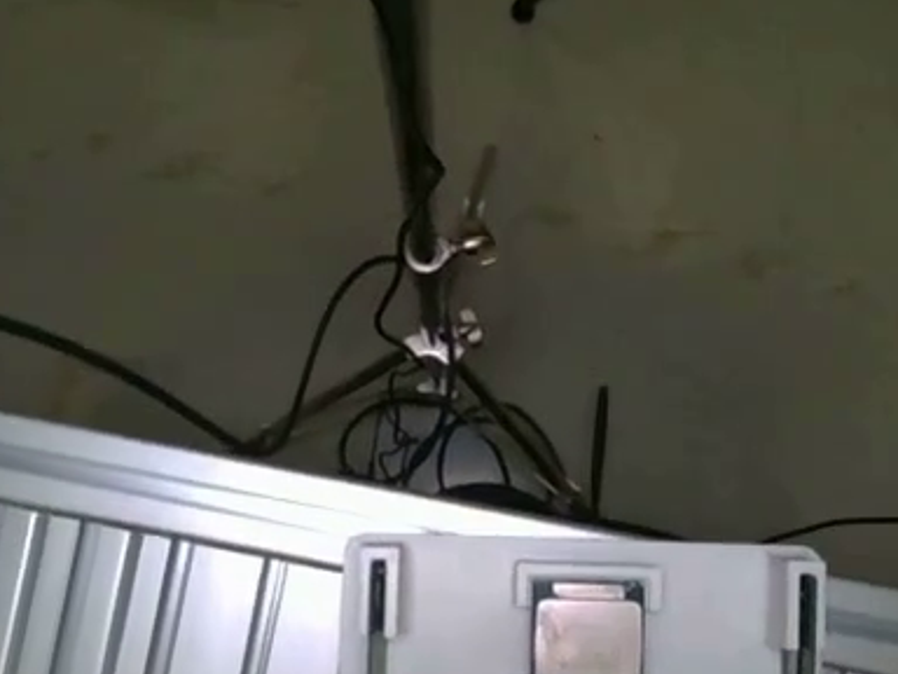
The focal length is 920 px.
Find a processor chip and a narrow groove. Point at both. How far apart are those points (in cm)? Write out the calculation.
Processor chip: at (585, 623), depth ~ 36.2 cm
Narrow groove: at (274, 572), depth ~ 38.4 cm
Offset across the image ~ 12.8 cm
Depth offset = 38.4 - 36.2 = 2.2 cm
Distance = sqrt(offset across the image**2 + depth offset**2) = sqrt(12.8**2 + 2.2**2) = 13.0 cm
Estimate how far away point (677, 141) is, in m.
1.284
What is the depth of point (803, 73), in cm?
130.2
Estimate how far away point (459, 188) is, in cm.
126.7
